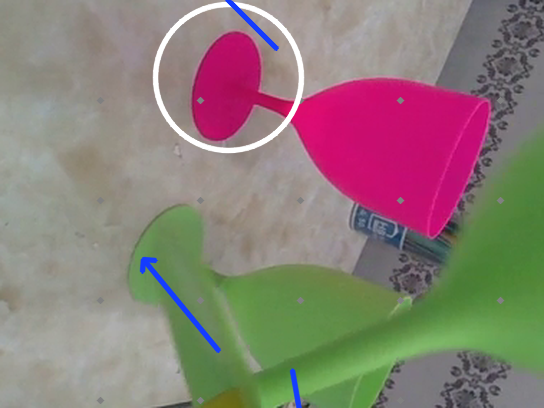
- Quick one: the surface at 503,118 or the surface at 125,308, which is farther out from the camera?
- The surface at 503,118.
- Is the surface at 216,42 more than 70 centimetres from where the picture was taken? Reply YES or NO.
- NO.
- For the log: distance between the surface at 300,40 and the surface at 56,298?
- 26.8 centimetres.
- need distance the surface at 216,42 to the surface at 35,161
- 14.3 centimetres.
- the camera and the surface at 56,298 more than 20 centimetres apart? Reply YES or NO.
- YES.
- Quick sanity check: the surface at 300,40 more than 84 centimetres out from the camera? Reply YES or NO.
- NO.
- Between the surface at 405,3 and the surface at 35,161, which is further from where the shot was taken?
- The surface at 405,3.
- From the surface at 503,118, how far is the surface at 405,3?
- 31.8 centimetres.
